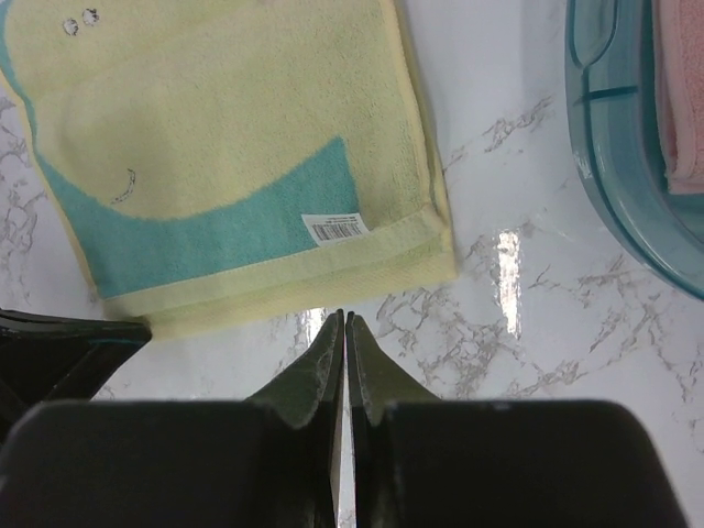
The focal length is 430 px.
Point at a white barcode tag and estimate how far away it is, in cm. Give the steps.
Position in the image: (336, 228)
Endpoints: (307, 229), (366, 229)
Apparent size = 366 − 307 = 59 px
True size ≈ 3.6 cm
Depth = focal length × true size / apparent size = 430 × 3.6 / 59 = 26.2 cm
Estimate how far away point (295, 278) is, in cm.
26.7
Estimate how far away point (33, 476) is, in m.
0.031
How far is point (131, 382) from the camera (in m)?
0.312
